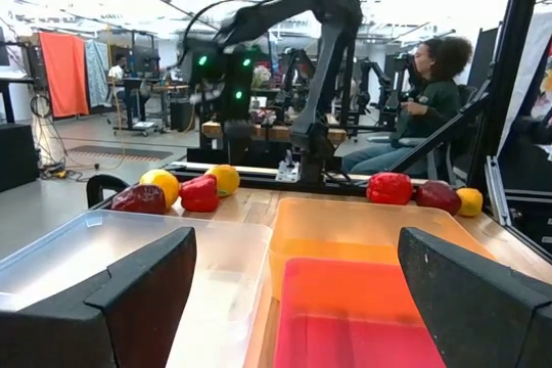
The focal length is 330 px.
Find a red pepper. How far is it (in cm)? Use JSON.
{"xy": [389, 189], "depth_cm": 66.4}
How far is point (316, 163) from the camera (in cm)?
76.2
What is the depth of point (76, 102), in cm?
425.7
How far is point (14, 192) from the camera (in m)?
3.045
